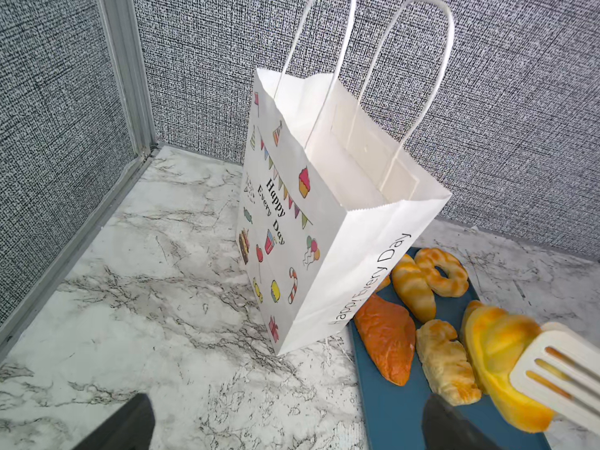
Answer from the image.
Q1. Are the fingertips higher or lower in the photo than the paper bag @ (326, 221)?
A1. lower

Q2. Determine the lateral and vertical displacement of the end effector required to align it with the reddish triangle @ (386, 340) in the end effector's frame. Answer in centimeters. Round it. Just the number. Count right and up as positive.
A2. 15, -20

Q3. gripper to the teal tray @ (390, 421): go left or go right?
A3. right

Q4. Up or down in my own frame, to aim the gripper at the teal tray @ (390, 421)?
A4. down

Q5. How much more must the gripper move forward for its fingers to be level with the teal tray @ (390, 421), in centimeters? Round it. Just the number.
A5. 17

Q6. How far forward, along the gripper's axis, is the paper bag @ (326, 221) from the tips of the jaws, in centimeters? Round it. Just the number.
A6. 14

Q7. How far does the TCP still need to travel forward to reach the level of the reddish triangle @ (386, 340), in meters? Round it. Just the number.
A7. 0.24

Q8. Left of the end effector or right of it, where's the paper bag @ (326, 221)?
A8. right

